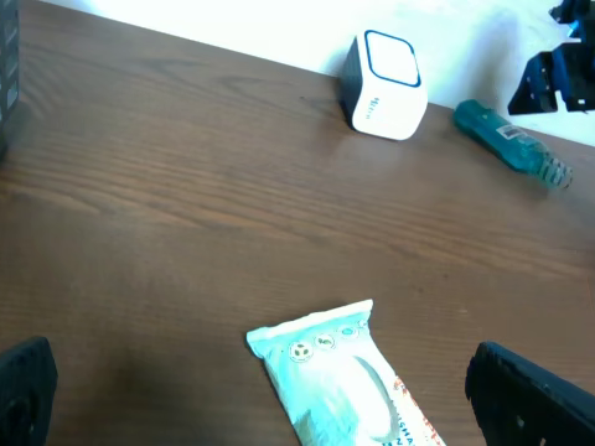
(1) Distance of the surface at column 501, row 332 relative to the surface at column 539, row 247? Use m.
Solution: It comes to 0.164 m.
(2) Which is at less depth: the surface at column 382, row 409 or the surface at column 246, row 218?
Solution: It's the surface at column 382, row 409.
(3) please estimate depth for the surface at column 37, row 162
Use m.
Solution: Maybe 0.290 m.
